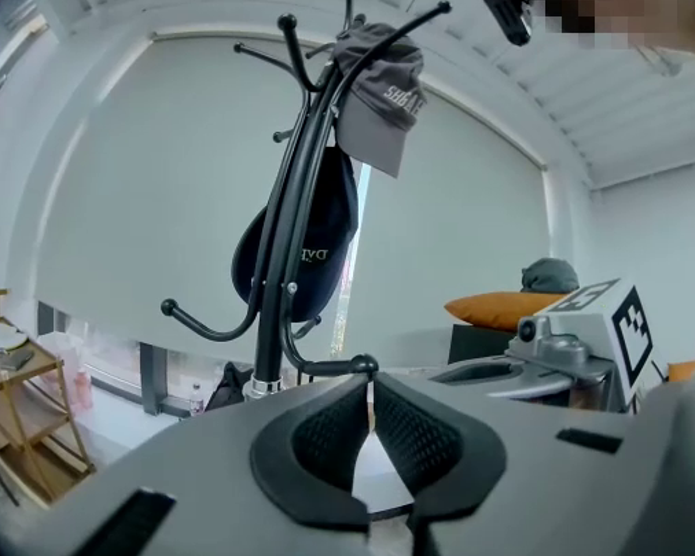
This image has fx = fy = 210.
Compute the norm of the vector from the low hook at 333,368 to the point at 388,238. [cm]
87.7 cm

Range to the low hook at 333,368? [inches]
6.2 in

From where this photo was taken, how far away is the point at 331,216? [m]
0.293 m

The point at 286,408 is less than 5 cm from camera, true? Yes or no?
no

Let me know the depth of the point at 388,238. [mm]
969 mm

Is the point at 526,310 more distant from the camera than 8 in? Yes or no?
yes

